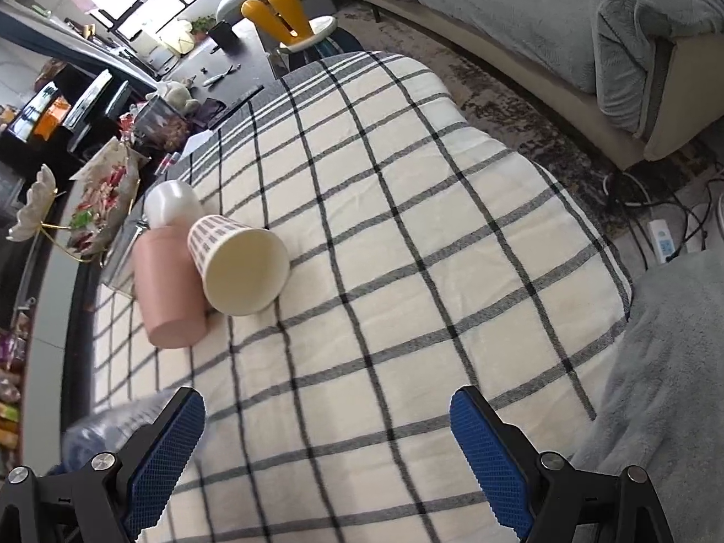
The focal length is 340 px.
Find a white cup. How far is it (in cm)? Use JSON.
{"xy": [243, 264], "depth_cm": 25.2}
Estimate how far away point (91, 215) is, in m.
0.646
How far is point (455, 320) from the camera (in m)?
0.203
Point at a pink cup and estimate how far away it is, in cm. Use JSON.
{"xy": [170, 294], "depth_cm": 27.9}
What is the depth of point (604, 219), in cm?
55.2
